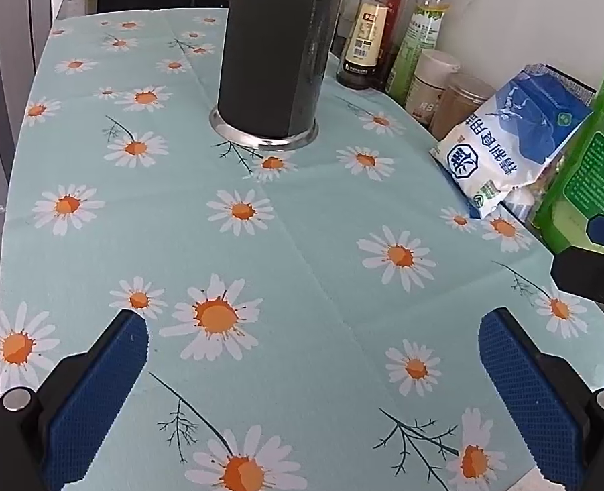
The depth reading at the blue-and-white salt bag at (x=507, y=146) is 39.3 cm.
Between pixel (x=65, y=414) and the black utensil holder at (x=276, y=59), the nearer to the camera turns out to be pixel (x=65, y=414).
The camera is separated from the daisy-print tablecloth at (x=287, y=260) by 31.1 cm.
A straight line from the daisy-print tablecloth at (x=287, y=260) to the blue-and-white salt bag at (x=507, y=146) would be 26.9 cm long.
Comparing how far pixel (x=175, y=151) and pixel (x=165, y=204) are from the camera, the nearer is pixel (x=165, y=204).
